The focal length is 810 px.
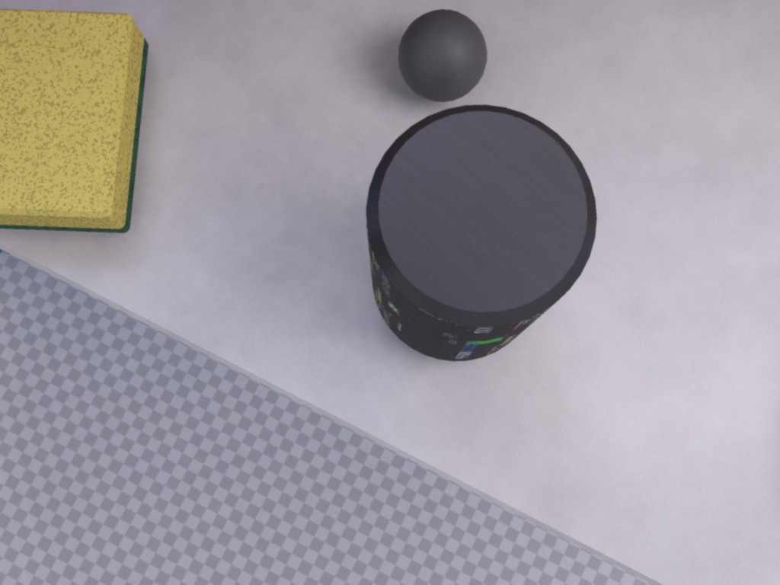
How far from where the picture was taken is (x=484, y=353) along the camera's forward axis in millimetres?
333

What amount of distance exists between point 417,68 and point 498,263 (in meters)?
0.133

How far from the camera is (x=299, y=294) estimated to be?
362 millimetres

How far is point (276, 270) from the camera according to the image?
364 millimetres

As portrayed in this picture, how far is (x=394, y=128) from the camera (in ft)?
1.238

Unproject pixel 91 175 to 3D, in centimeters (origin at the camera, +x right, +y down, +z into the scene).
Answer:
(-12.7, -5.0, 34.4)

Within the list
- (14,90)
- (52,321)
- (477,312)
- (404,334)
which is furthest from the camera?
(52,321)

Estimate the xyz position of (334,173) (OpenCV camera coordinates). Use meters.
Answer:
(-0.026, -0.055, 0.373)

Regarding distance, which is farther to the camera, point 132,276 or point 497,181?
point 132,276

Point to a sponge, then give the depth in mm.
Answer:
(69,119), 349 mm

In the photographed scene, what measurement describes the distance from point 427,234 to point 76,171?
17.4cm

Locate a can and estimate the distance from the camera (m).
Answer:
(476, 229), 0.254 m

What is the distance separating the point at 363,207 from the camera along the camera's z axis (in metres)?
0.370

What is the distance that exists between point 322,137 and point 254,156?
0.033 metres

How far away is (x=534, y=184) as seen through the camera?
0.844ft

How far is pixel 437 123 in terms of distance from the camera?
261 mm

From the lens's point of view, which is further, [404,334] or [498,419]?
[498,419]

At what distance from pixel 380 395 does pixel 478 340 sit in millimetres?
82

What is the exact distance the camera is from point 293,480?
1.008 m
